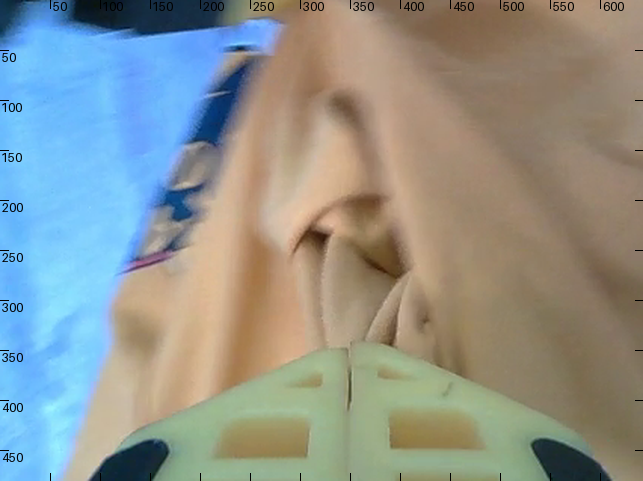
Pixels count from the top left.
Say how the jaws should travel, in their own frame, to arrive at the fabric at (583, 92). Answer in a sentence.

Reaching the fabric at (583, 92) means the fingers travel 8.7 centimeters to the right, 0.1 centimeters up and 13.3 centimeters forward.

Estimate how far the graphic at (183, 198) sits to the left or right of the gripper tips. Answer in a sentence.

With respect to the gripper tips, the lateral displacement of the graphic at (183, 198) is 7.5 centimeters to the left.

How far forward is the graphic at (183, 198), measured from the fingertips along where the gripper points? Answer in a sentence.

In the gripper's forward direction, the gap from the tips to the graphic at (183, 198) measures 17.1 centimeters.

